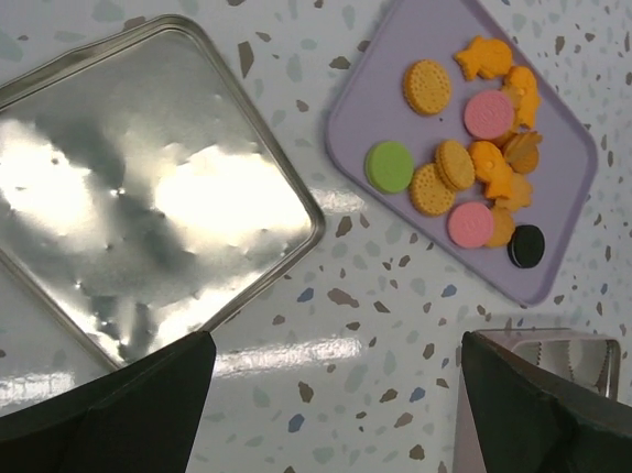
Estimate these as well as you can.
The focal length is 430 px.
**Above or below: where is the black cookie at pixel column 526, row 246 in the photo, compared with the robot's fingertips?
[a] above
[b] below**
[a] above

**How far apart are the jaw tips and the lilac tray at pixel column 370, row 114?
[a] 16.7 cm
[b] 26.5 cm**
[b] 26.5 cm

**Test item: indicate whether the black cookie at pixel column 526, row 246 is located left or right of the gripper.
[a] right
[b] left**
[a] right

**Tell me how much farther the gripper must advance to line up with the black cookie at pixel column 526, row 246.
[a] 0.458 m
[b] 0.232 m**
[b] 0.232 m

